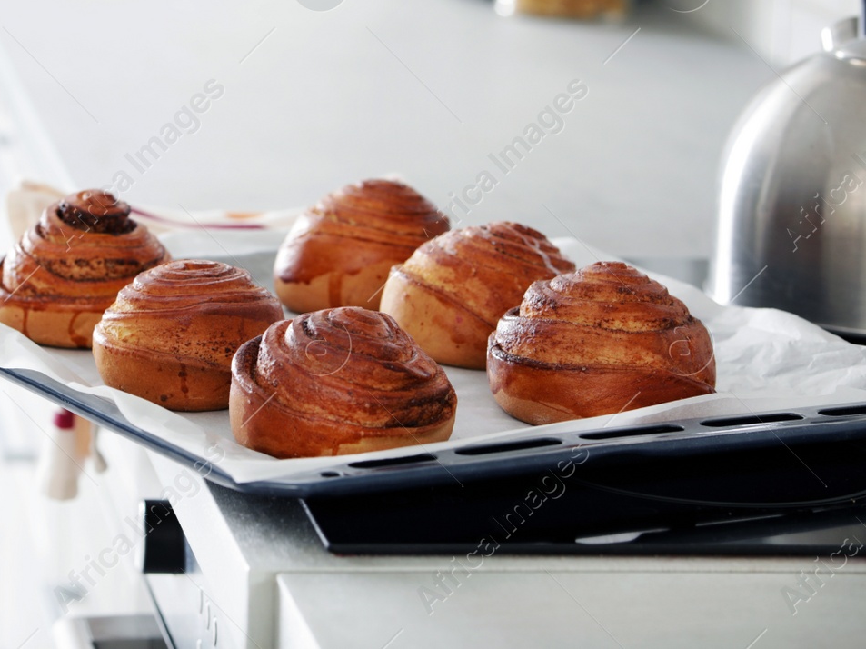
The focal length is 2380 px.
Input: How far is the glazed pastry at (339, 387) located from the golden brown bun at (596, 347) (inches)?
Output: 4.7 inches
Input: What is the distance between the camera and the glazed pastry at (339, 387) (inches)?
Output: 40.5 inches
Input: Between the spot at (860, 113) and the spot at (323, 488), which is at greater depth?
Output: the spot at (860, 113)
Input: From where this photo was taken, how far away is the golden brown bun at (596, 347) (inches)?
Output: 41.5 inches
